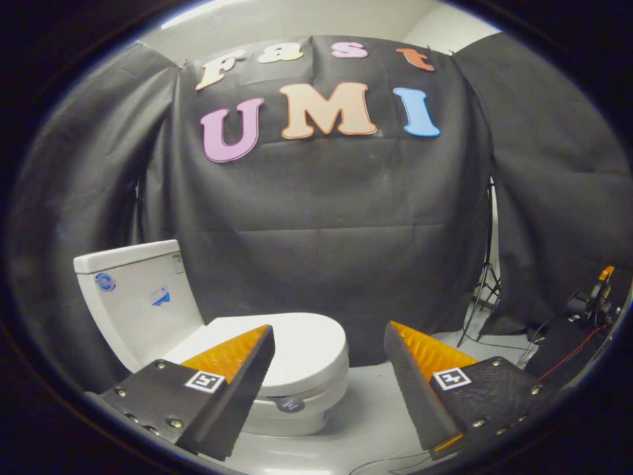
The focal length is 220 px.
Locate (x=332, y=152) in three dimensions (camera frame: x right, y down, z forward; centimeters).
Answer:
(5.6, -36.9, 75.4)

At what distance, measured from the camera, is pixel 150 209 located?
72.7cm

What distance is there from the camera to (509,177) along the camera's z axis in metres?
0.627

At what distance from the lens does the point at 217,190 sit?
32.08 inches

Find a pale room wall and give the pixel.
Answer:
[301, 20]

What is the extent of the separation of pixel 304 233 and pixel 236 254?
0.301 meters

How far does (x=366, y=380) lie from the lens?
25.12 inches

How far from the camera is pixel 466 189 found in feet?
2.355

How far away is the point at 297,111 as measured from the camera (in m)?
0.733

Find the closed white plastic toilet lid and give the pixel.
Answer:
(301, 349)

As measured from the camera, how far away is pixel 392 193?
29.18 inches

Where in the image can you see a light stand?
(485, 290)

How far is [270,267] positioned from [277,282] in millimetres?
71

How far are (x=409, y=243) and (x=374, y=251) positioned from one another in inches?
5.38

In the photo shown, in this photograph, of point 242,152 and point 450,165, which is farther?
point 242,152

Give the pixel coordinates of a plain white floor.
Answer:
(366, 409)

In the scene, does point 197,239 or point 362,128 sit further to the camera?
point 197,239

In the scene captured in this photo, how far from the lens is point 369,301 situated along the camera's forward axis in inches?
30.70

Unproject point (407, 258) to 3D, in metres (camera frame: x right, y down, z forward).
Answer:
(0.337, 0.089, 0.748)

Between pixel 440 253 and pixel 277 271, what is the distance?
2.100ft
